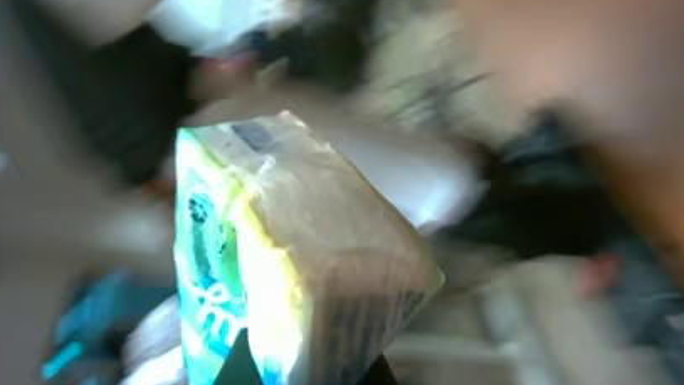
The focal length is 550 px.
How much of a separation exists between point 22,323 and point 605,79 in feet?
14.54

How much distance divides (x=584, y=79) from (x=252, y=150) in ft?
1.65

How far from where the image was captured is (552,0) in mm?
575

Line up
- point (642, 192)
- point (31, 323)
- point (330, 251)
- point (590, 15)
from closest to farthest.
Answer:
point (330, 251) < point (642, 192) < point (590, 15) < point (31, 323)

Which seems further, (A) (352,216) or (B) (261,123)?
(B) (261,123)

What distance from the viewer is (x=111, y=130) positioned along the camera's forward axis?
0.986ft

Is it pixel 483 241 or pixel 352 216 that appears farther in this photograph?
pixel 483 241

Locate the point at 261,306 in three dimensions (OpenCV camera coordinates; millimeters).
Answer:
(-11, 15, 72)

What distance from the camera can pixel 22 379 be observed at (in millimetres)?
3717

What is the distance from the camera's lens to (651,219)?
42.7cm

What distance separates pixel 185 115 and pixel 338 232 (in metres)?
0.26

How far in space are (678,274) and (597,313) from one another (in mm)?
66

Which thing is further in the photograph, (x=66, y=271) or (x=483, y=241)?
(x=66, y=271)

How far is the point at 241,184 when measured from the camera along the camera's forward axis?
0.08 metres

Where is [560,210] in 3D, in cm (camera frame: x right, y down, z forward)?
(17.4, 1.4, 44.1)

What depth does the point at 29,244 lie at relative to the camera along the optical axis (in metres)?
4.06

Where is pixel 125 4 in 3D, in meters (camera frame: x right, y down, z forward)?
(-0.109, -0.095, 0.265)

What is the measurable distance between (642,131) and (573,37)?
0.14 metres

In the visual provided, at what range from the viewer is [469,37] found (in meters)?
0.75

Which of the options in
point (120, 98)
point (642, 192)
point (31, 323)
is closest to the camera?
point (120, 98)

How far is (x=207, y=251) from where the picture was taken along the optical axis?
0.09 meters

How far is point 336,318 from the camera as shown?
0.07 meters
